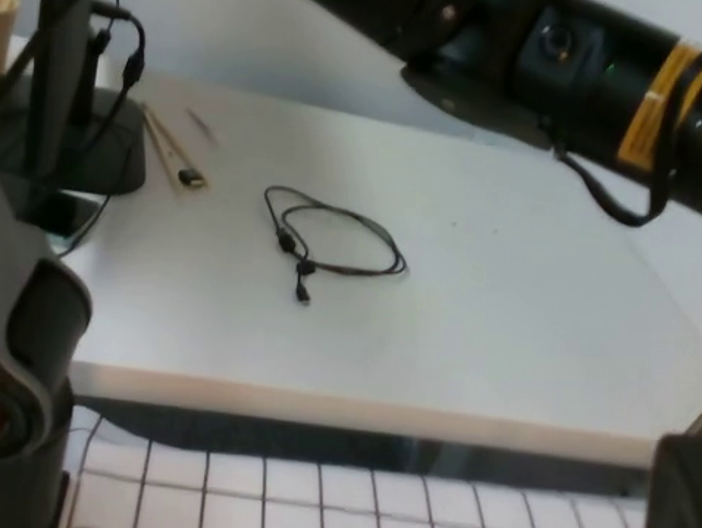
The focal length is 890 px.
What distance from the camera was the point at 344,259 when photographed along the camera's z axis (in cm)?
85.8

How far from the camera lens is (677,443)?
111mm

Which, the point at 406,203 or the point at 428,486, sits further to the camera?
the point at 406,203

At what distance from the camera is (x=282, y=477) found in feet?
2.038

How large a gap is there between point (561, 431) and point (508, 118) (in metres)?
0.449

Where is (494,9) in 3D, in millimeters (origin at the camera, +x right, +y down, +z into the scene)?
(52, -93, 324)

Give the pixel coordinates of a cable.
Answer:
(332, 247)

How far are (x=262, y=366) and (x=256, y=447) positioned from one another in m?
0.062

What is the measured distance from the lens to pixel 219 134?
1.024 meters

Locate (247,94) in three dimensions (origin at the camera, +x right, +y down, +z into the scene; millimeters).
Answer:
(-133, -217, 1144)

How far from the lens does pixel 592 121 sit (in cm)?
31.6

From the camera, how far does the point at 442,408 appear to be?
702 millimetres

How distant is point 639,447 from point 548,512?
0.121m

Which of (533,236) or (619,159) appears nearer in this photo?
(619,159)

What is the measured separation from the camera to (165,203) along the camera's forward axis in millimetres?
864

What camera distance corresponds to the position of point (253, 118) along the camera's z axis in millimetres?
1088

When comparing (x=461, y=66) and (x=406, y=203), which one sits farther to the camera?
(x=406, y=203)

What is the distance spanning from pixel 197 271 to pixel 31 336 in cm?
34.1
